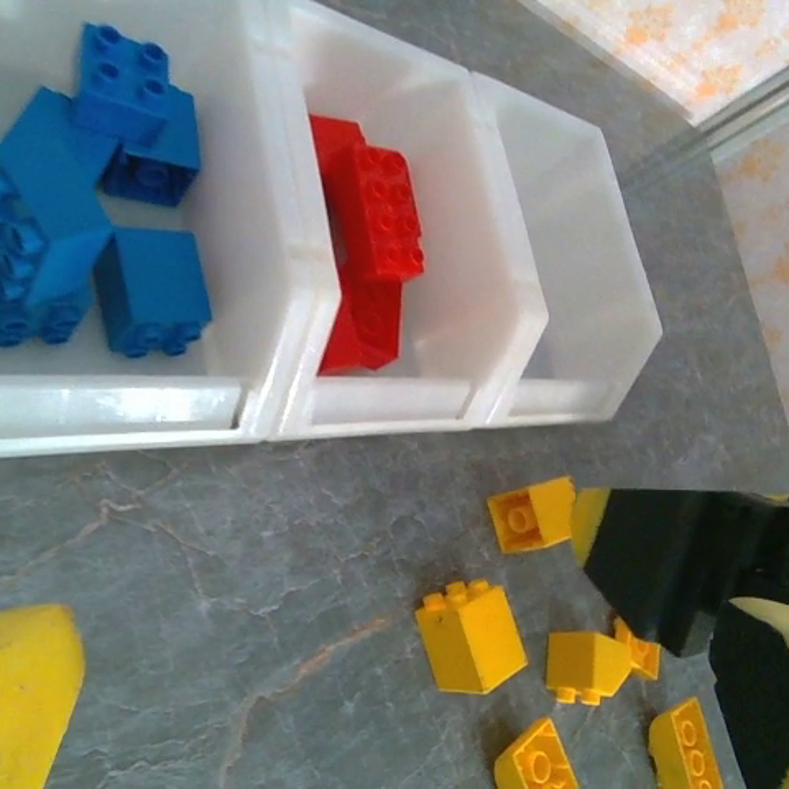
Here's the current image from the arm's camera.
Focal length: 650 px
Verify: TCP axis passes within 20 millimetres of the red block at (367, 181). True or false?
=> false
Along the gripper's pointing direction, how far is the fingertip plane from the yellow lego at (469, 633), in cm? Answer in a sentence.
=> The along-axis distance from the fingertips to the yellow lego at (469, 633) works out to 14.3 centimetres.
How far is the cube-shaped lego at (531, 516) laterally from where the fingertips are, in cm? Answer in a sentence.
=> Lining my fingers up with the cube-shaped lego at (531, 516) takes a sideways move of 7.4 centimetres right.
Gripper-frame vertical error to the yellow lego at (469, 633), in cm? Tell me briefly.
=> You'd move 14.7 centimetres down.
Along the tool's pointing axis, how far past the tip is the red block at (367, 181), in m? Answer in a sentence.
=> The remaining forward travel before the fingers are even with the red block at (367, 181) is 0.248 metres.
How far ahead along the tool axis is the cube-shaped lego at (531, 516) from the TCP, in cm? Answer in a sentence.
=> Looking down the gripper's axis, the fingertips are behind the cube-shaped lego at (531, 516) by 21.2 centimetres.
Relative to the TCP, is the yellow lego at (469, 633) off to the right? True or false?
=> true
